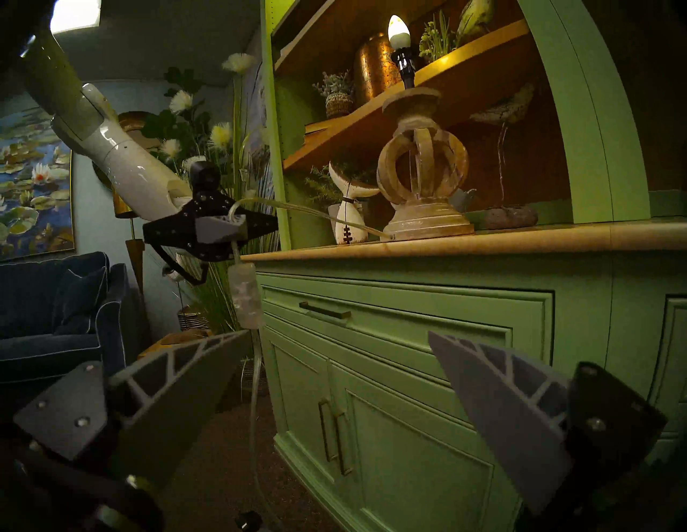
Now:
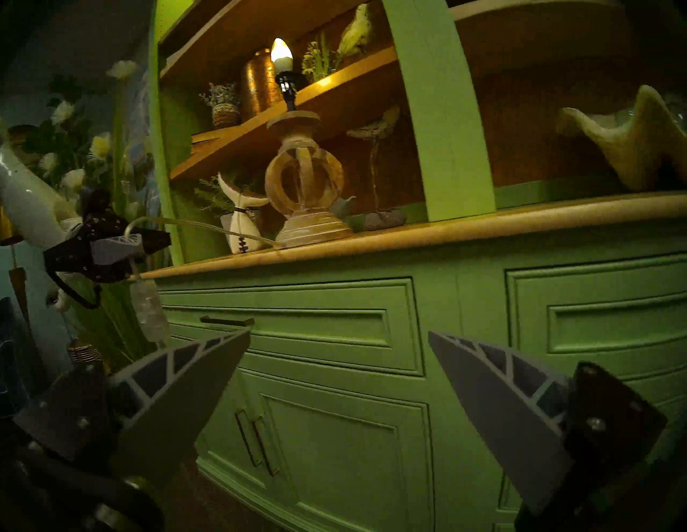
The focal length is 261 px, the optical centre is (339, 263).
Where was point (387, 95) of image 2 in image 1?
[517, 73]
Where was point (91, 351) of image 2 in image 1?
[200, 318]
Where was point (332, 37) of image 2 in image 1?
[450, 17]
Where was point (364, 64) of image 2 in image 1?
[490, 37]
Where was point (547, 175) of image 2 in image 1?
[686, 184]
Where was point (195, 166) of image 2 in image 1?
[307, 155]
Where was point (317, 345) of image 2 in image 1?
[416, 354]
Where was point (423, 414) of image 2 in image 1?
hidden
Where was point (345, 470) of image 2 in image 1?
[421, 492]
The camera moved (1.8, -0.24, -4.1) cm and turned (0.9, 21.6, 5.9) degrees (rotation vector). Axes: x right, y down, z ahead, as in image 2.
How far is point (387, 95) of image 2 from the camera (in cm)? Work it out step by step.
In image 1: (517, 73)
Lens distortion: too large to triangulate
Depth by eye ≈ 53.5 cm
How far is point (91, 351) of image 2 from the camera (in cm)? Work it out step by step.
In image 1: (200, 318)
Lens distortion: too large to triangulate
Depth by eye ≈ 102.0 cm
